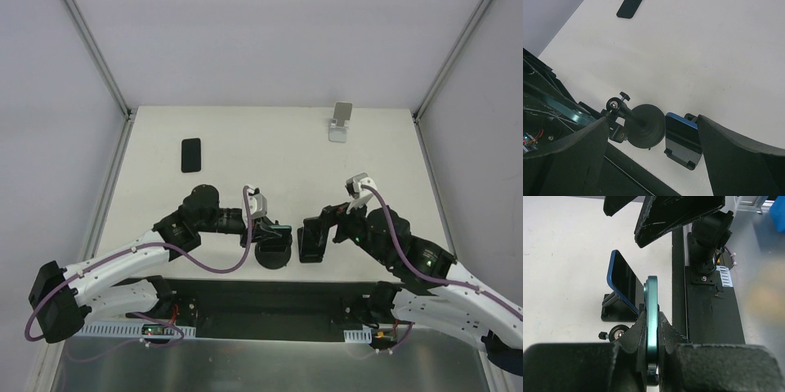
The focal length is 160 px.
In this picture, how far from the camera is the black stand at (615, 310)? [m]
The black stand at (615, 310) lies at roughly 0.376 m from the camera.
Estimate the distance that separates the blue phone at (623, 284) and the teal phone at (652, 298). [m]
As the crow flies, the blue phone at (623, 284) to the teal phone at (652, 298) is 0.163 m.
is the camera less than 0.3 m away from the spot at pixel (577, 209)
Yes or no?
no
